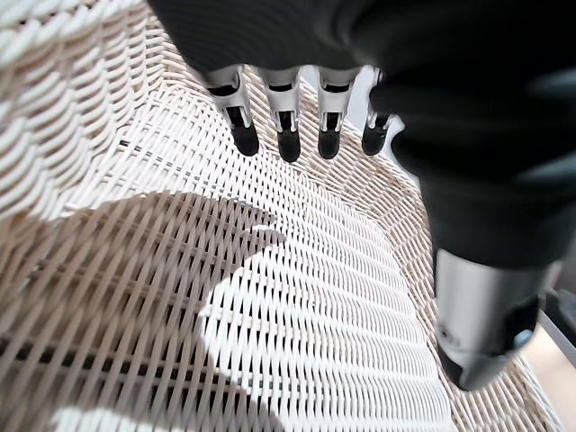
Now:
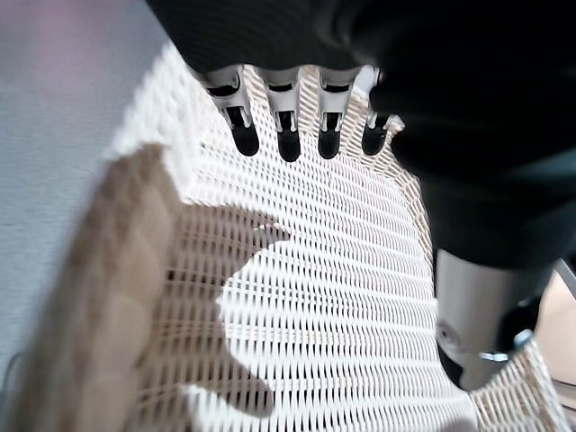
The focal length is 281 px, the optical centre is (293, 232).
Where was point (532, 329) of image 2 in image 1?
on the gripper
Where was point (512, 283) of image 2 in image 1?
on the gripper
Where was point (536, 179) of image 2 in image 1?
on the gripper
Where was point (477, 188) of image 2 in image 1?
on the gripper
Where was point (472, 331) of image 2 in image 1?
on the gripper
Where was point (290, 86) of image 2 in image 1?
on the gripper
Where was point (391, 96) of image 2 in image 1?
on the gripper
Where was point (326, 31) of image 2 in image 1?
on the gripper
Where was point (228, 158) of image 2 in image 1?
[162, 157]
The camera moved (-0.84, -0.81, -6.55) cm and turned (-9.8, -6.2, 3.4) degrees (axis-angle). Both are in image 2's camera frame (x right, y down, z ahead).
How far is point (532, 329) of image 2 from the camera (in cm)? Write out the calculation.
Match in image 1: it moves with the camera, so can't triangulate
Estimated depth ≈ 6.7 cm
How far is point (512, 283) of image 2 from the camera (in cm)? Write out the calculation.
Match in image 1: it moves with the camera, so can't triangulate
Estimated depth ≈ 5.9 cm
